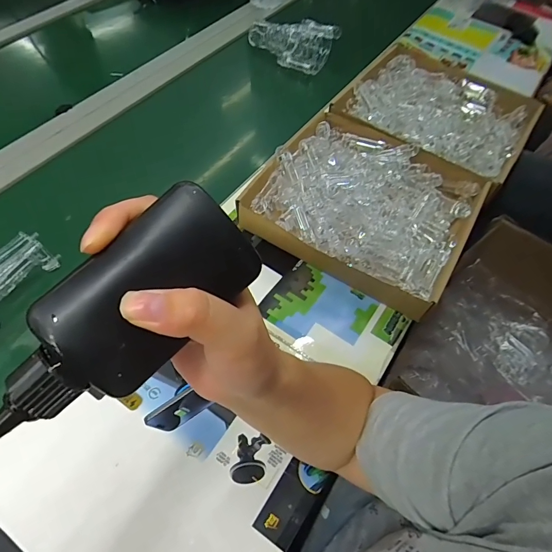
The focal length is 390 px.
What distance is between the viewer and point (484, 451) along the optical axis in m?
0.250

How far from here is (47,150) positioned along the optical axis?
0.669 metres

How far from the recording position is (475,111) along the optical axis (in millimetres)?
809

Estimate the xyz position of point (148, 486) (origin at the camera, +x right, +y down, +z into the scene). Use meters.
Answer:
(-0.133, 0.219, 0.404)

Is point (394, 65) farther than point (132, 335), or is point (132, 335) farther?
point (394, 65)

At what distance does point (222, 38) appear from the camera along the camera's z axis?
906 millimetres

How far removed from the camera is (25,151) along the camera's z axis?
66.3cm

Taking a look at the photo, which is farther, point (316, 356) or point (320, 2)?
point (320, 2)

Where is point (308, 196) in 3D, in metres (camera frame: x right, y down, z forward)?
(0.046, -0.113, 0.549)

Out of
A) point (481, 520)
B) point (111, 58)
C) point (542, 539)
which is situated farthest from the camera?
point (111, 58)

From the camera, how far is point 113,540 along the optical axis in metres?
0.378

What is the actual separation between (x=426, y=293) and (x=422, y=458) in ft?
0.868

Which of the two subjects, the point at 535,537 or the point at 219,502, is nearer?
the point at 535,537

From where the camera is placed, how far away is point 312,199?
548 mm

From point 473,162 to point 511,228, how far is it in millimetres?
178

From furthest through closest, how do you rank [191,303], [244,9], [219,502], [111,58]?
[111,58]
[244,9]
[219,502]
[191,303]

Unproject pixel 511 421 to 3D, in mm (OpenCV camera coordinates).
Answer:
(156, 97, 258)

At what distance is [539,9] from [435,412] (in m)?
1.704

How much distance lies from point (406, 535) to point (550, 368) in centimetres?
55.6

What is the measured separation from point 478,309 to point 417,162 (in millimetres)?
335

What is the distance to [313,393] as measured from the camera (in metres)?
0.270

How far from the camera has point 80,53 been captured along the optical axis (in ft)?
4.453

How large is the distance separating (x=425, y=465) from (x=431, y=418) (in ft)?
0.122
